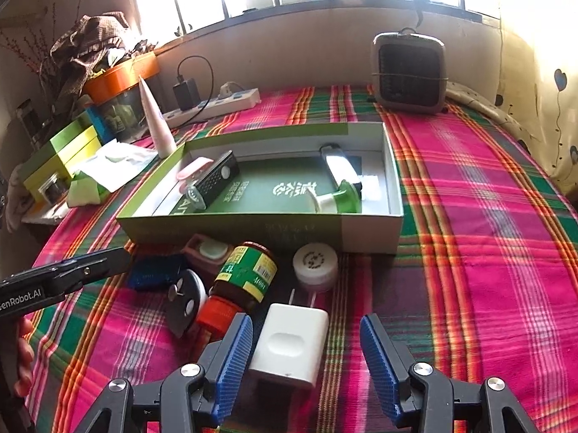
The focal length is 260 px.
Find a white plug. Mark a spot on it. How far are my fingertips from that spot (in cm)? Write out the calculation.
Where the fingertips would meet: pixel (306, 325), depth ≈ 12.9 cm
White plug: pixel (288, 350), depth ≈ 12.0 cm
Ahead = object depth - fingertip depth = 12.0 - 12.9 = -0.9 cm
Right of the fingertips ≈ -0.9 cm
Down from the fingertips ≈ 1.0 cm
Straight-line distance = √(ahead² + right² + down²) = √((-0.9)² + (-0.9)² + 1.0²) = 1.6 cm
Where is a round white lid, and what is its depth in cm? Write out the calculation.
Position in the image: (315, 264)
Edge pixels: (315, 242), (315, 291)
Apparent size = 291 - 242 = 49 px
True size ≈ 3.1 cm
Distance = focal length × true size / apparent size = 260 × 3.1 / 49 = 16.4 cm
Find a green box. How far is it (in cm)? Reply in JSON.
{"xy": [263, 228], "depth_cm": 17.1}
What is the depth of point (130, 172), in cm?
32.4
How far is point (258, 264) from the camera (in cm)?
14.7
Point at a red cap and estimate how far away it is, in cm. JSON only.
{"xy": [217, 314], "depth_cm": 13.1}
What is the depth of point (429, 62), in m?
0.268
